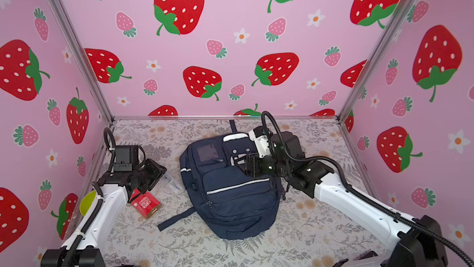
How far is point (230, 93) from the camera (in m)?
1.180
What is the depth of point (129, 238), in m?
0.868
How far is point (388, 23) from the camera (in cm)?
91.3
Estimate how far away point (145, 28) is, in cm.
93.6
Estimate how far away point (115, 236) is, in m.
0.872
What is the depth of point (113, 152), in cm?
66.6
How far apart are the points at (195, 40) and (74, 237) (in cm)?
78.1
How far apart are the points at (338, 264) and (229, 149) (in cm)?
54.3
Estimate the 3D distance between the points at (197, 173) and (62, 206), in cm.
50.4
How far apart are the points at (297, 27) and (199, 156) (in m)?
0.637
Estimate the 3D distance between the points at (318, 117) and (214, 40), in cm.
68.4
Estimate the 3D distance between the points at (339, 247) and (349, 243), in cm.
4.3
